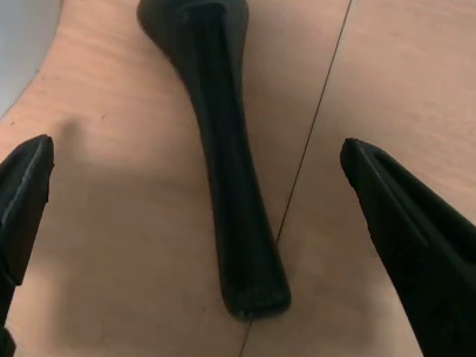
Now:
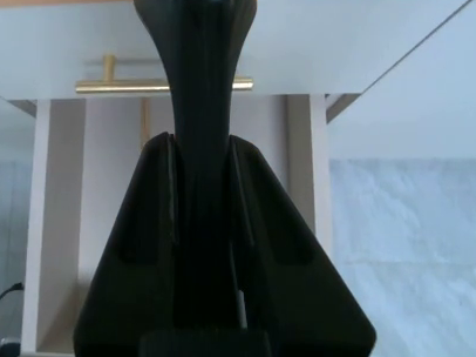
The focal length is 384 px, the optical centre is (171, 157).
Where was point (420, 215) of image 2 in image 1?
out of view
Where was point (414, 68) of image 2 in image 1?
out of view
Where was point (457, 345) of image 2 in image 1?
out of view
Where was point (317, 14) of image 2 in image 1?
out of view
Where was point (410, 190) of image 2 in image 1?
out of view
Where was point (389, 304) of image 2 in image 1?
out of view
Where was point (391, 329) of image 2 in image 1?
out of view
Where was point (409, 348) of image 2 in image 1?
out of view
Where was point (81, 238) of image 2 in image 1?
out of view
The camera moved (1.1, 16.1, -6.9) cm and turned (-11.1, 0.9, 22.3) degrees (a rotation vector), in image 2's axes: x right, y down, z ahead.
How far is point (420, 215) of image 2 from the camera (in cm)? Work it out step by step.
Match in image 1: out of view, so can't triangulate
Estimated depth ≈ 83.1 cm
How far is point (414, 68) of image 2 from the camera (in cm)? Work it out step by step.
Match in image 1: out of view, so can't triangulate
Estimated depth ≈ 35.1 cm
